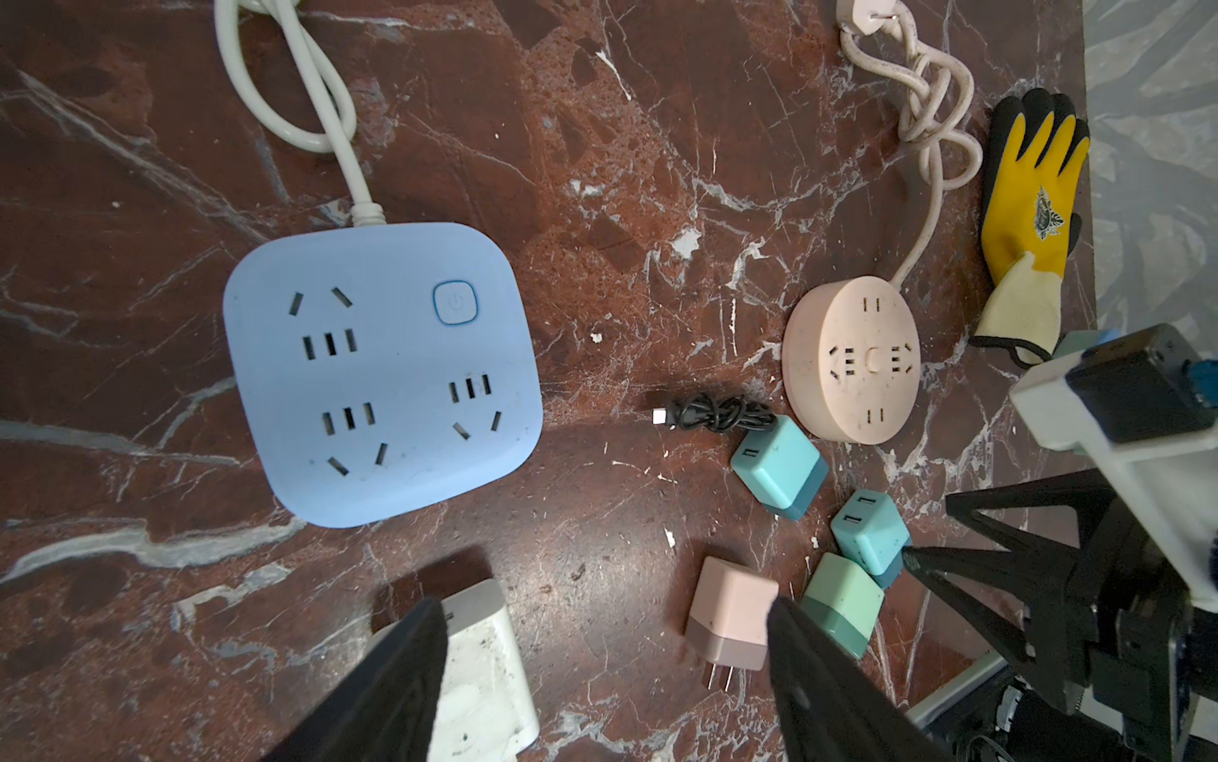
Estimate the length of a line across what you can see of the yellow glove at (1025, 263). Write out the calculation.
Physical size ≈ 23.7 cm
Edge pixels: (1016, 362), (1043, 89)
Size in the image = √((1043 − 1016)² + (362 − 89)²) = 274 px
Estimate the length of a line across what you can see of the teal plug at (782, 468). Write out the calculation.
Physical size ≈ 4.5 cm
Edge pixels: (752, 493), (812, 444)
Size in the image = √((812 − 752)² + (493 − 444)²) = 77 px
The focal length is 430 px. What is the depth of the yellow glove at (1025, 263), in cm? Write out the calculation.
Distance from the camera = focal length × physical size / size in the image = 430 × 23.7 / 274 = 37.2 cm
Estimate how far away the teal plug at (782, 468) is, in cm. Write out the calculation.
Distance from the camera = focal length × physical size / size in the image = 430 × 4.5 / 77 = 25.1 cm
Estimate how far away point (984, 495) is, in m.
0.25
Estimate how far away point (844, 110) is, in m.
0.30
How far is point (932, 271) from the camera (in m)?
0.35
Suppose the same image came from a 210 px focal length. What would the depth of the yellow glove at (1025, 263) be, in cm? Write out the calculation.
Distance from the camera = focal length × physical size / size in the image = 210 × 23.7 / 274 = 18.2 cm
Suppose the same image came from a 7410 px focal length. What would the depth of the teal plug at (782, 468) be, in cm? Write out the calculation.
Distance from the camera = focal length × physical size / size in the image = 7410 × 4.5 / 77 = 433.1 cm
